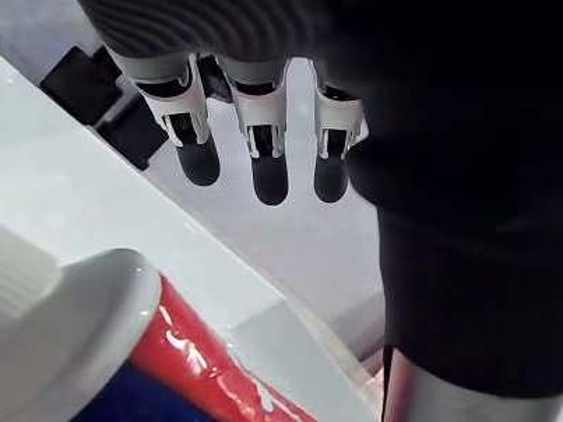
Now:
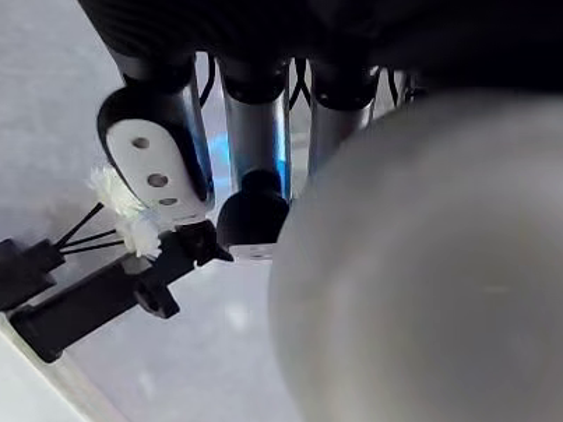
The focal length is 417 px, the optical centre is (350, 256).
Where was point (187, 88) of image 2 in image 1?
on the gripper
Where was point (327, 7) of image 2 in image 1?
on the gripper
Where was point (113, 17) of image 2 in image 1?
on the gripper
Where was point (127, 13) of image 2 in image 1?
on the gripper
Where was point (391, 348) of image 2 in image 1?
out of view
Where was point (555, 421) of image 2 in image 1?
out of view
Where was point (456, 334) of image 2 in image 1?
out of view
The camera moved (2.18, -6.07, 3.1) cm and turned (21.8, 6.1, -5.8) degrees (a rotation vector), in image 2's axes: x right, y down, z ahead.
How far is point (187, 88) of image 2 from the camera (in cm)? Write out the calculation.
In image 1: it moves with the camera, so can't triangulate
Depth: about 8.6 cm
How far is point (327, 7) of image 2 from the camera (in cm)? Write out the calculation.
In image 1: it moves with the camera, so can't triangulate
Depth: about 5.8 cm
